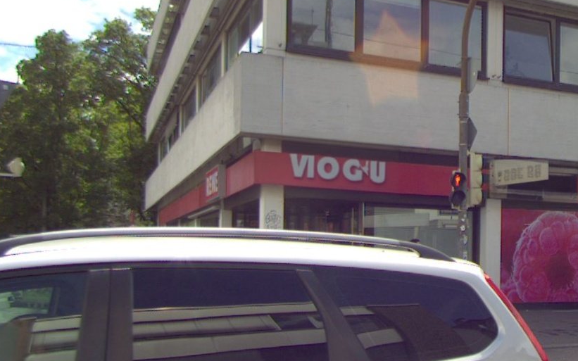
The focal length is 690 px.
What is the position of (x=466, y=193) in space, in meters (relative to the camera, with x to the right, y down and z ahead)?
(2.98, 0.19, 11.43)

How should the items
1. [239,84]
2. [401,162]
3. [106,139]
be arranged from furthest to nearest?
[106,139] → [401,162] → [239,84]

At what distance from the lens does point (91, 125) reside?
52.3 meters

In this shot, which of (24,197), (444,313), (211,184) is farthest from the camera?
(24,197)

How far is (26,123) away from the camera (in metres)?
42.9

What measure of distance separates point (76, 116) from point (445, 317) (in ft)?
149

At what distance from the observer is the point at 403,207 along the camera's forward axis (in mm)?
17691

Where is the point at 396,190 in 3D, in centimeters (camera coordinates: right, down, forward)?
(237, 19, 1529)

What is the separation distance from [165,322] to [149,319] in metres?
0.06

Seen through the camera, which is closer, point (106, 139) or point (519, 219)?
point (519, 219)

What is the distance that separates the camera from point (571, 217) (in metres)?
16.5

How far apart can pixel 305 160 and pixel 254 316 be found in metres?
12.0

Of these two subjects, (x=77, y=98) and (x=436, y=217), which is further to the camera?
(x=77, y=98)

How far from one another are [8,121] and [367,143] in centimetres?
3144

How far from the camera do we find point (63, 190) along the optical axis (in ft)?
165

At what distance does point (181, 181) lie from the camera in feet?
91.6

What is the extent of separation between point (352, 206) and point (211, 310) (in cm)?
1269

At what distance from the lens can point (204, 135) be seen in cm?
1790

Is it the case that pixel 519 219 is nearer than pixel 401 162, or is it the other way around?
pixel 401 162

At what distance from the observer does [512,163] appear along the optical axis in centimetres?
1568

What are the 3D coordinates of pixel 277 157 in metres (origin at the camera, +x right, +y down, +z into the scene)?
(-0.18, -0.41, 14.23)

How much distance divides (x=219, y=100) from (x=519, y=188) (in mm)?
7046

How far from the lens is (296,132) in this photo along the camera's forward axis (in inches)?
572
